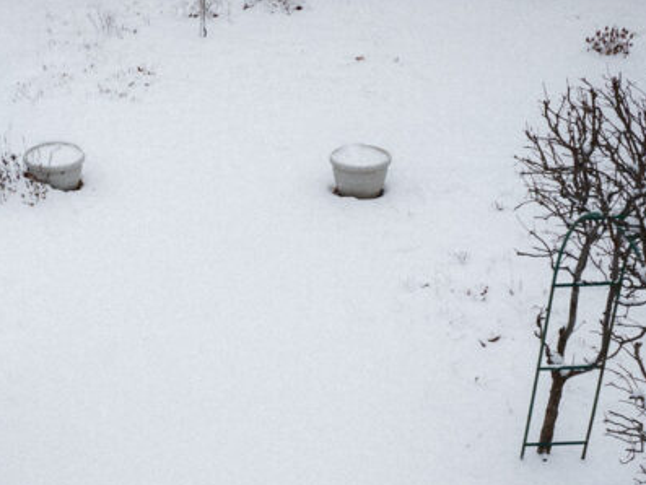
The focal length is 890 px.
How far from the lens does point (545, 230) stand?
384 inches

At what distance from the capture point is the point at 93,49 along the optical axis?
1334 centimetres

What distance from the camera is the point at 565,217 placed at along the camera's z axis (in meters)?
6.29

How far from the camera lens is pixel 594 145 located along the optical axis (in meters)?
5.68

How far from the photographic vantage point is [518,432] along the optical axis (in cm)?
720

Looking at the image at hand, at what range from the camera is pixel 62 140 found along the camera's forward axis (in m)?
10.9

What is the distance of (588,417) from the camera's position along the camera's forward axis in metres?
7.50

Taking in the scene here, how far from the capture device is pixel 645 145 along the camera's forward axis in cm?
512

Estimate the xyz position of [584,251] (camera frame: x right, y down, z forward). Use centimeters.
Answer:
(176, 8, 644)

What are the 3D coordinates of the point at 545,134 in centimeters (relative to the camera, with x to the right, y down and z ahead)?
(264, -128, 1150)

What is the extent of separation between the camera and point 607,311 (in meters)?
6.52
